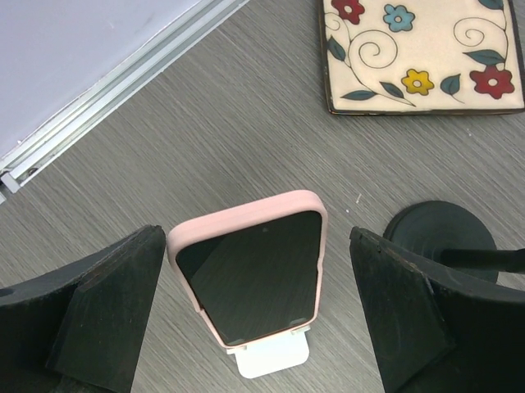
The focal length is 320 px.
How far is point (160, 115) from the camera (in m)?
0.333
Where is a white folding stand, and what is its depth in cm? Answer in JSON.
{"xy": [283, 351], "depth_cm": 28.8}
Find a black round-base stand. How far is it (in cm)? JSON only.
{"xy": [429, 228], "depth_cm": 30.4}
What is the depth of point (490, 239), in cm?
30.6
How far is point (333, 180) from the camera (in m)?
0.327
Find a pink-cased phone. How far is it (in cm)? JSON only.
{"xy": [207, 227], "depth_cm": 13.4}
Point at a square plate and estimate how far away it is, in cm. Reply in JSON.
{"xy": [405, 56], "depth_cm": 34.4}
